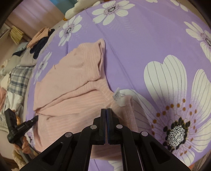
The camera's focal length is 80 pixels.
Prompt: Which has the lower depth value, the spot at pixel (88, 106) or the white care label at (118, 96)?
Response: white care label at (118, 96)

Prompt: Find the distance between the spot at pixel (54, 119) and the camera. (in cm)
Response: 14.4

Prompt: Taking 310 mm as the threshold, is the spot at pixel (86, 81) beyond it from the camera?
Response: No

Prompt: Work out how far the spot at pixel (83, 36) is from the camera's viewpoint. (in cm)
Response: 28.3

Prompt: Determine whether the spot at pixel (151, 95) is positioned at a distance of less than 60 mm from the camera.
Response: No

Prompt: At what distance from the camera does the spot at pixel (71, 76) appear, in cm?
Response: 19.5

